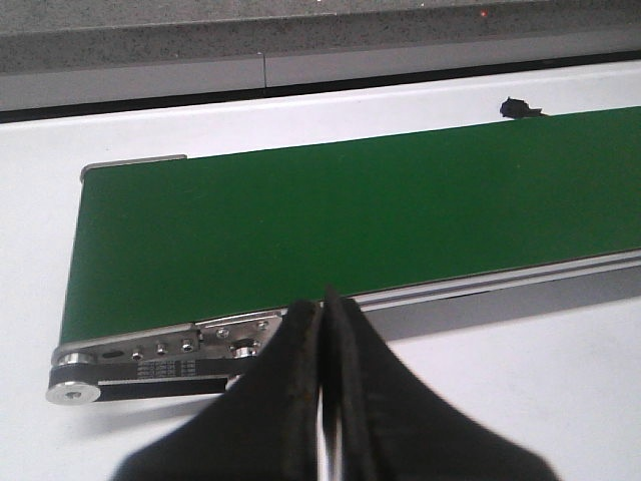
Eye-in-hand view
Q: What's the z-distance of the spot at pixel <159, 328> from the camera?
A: 29.1 centimeters
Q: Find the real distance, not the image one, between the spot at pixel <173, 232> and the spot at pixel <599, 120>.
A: 37.4 centimeters
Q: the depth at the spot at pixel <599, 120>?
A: 43.8 centimeters
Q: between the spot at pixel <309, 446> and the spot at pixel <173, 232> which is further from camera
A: the spot at pixel <173, 232>
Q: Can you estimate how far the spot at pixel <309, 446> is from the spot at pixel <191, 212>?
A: 29.8 centimeters
